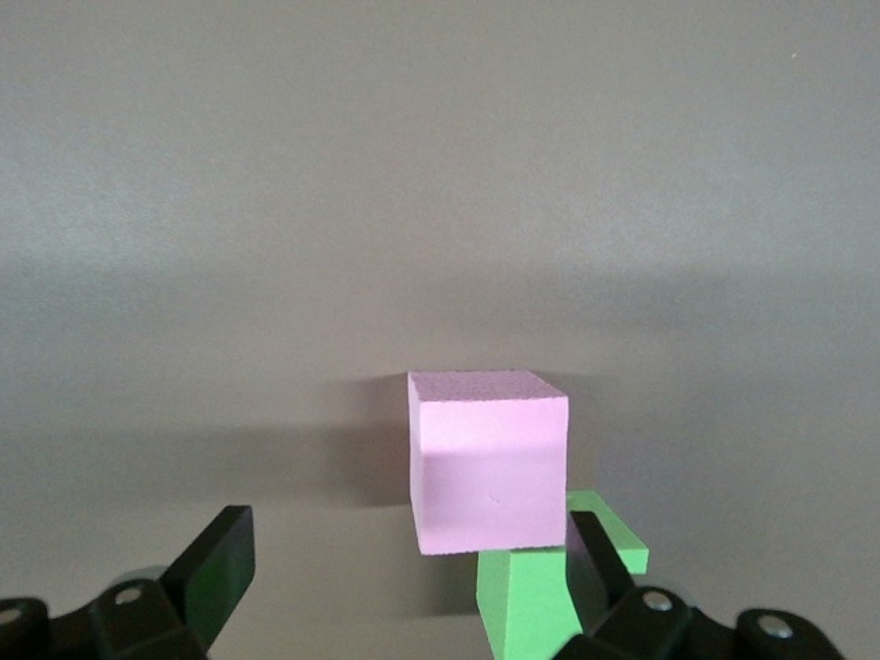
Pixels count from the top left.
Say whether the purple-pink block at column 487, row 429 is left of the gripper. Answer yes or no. No
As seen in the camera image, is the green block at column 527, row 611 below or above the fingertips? Below
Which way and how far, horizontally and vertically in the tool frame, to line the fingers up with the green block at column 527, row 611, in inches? 1.7 inches right, then 2.2 inches down
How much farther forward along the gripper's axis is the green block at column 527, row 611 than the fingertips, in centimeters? 4.9 centimeters
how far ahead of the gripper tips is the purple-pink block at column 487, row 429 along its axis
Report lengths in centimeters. 4.2 centimeters
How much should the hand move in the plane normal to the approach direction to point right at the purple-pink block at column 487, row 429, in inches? 1.1 inches right, then 0.9 inches up
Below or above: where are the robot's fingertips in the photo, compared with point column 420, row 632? Above
